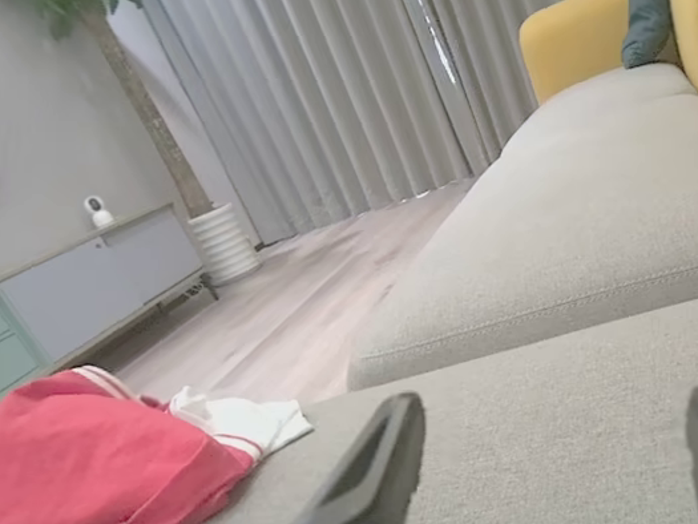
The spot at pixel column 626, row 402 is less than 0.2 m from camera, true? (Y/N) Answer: N
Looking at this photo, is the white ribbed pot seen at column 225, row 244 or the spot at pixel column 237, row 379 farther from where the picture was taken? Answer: The white ribbed pot seen at column 225, row 244 is the farther one.
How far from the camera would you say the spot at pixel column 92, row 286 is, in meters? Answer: 2.917 m.
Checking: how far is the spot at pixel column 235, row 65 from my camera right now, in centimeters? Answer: Estimated at 428.7 cm.
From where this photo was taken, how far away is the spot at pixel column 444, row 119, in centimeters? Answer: Approximately 394.4 cm.
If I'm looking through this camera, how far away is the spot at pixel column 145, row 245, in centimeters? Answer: Roughly 323.2 cm from the viewpoint.
